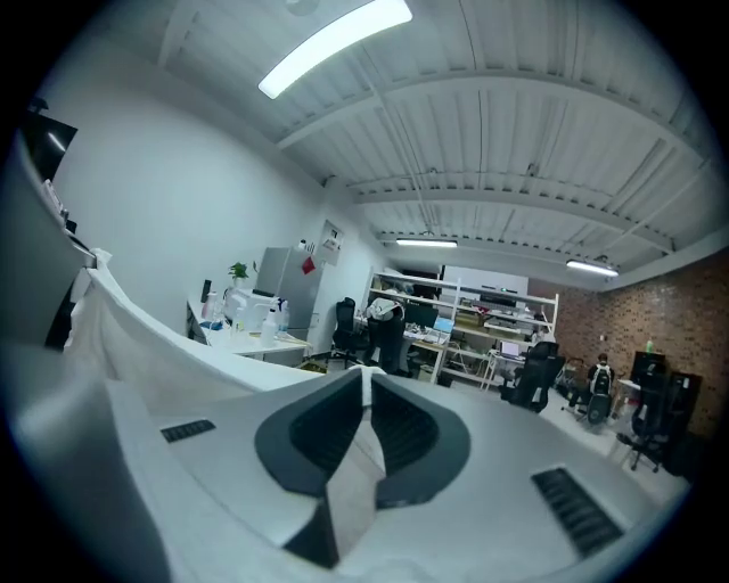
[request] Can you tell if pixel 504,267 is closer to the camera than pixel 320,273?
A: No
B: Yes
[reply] A
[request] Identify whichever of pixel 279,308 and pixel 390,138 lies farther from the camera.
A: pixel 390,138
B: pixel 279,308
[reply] A
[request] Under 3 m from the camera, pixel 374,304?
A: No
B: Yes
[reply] B
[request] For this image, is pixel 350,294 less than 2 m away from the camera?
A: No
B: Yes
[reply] A
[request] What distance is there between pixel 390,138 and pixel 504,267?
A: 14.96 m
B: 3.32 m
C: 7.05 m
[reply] B
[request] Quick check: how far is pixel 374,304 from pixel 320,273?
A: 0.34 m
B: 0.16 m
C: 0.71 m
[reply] C
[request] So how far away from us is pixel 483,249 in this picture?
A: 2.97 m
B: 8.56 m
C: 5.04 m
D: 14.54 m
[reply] A
